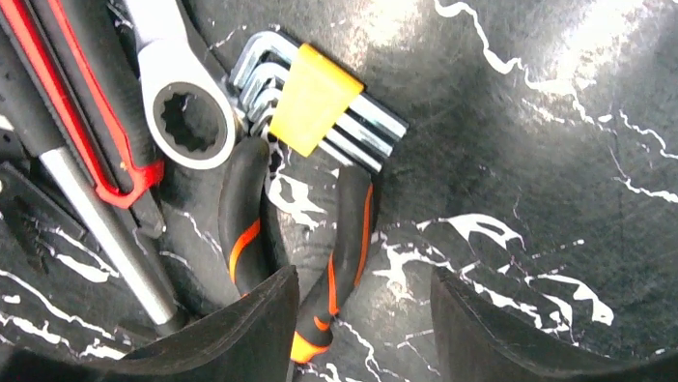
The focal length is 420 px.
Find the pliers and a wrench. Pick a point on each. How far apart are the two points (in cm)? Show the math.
Pliers: pixel (243, 243), depth: about 16.2 cm
Wrench: pixel (182, 71), depth: about 13.9 cm
Offset in the image plane: about 6.0 cm
Depth offset = 16.2 - 13.9 = 2.3 cm
Distance = sqrt(offset in the image plane^2 + depth offset^2) = sqrt(6.0^2 + 2.3^2) = 6.4 cm
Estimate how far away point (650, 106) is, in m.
0.128
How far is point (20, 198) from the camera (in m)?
0.191
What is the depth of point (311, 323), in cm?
17.4
